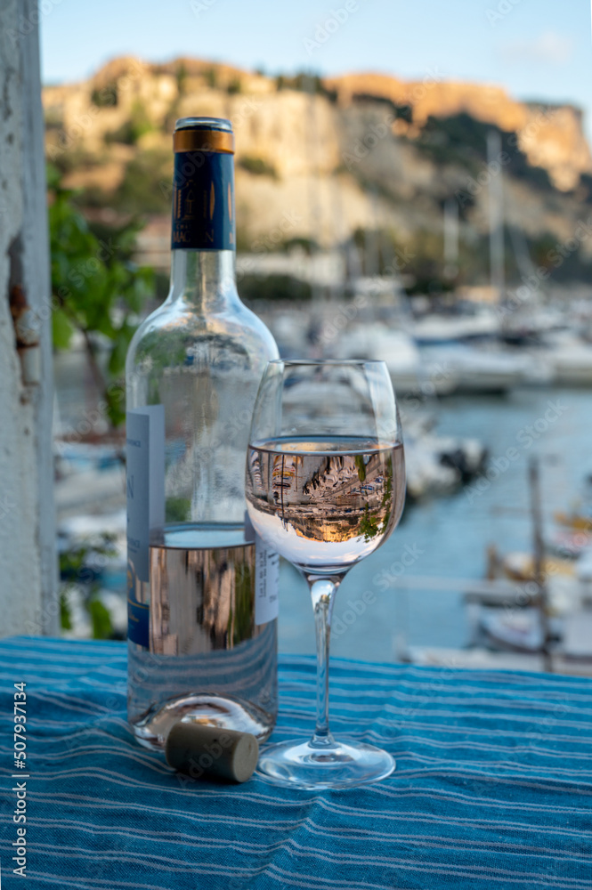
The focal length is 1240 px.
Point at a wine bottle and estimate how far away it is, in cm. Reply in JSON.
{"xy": [197, 473], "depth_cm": 64.1}
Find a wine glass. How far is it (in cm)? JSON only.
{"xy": [324, 523], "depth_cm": 56.6}
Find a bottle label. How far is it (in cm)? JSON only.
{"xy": [141, 505], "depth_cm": 62.1}
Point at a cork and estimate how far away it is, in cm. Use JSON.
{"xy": [211, 752], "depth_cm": 56.9}
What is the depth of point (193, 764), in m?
0.571
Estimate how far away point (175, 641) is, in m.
0.608
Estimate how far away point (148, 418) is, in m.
0.624
